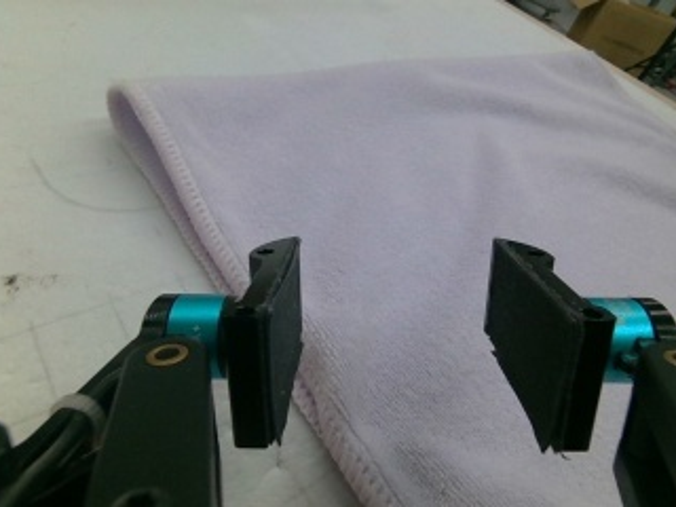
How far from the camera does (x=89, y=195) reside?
0.520 ft

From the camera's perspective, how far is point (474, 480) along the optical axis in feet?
0.324

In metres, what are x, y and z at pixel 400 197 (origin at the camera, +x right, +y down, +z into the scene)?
(0.027, -0.024, 0.197)

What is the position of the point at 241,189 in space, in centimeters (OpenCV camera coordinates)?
(-3.6, -2.4, 17.3)

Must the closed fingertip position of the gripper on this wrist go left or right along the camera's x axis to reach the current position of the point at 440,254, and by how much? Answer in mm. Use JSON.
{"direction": "right", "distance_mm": 27}

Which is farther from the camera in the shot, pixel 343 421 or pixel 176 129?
pixel 176 129

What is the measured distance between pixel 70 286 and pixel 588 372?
13.2 cm

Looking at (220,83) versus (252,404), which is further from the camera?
(220,83)

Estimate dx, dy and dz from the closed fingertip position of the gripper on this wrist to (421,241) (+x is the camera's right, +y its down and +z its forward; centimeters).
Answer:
(2.0, -1.2, 6.8)

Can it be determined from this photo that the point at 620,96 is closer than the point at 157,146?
No

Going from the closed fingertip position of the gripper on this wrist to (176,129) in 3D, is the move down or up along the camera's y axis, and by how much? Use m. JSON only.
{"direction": "up", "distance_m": 0.054}

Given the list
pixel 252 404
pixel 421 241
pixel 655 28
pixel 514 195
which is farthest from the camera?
pixel 655 28

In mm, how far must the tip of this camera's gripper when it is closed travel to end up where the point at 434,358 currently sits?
40

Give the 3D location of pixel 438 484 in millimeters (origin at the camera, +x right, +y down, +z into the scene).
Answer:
(22, 49, 97)

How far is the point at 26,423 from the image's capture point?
0.107m

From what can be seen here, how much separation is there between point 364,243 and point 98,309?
9.0cm

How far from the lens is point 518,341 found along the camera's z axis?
8.9 cm

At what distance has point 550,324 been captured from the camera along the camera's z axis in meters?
0.076

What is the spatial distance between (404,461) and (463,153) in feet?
0.572

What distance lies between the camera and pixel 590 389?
7.1 cm

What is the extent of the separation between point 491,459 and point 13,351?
121mm

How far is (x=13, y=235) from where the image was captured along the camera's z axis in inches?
5.52

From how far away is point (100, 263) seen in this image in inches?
5.55

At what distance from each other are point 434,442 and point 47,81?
8.17 inches

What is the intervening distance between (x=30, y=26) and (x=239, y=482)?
0.767 ft

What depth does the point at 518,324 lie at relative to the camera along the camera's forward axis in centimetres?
8.9

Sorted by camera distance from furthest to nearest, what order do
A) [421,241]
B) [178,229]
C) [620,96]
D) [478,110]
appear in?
1. [620,96]
2. [478,110]
3. [421,241]
4. [178,229]
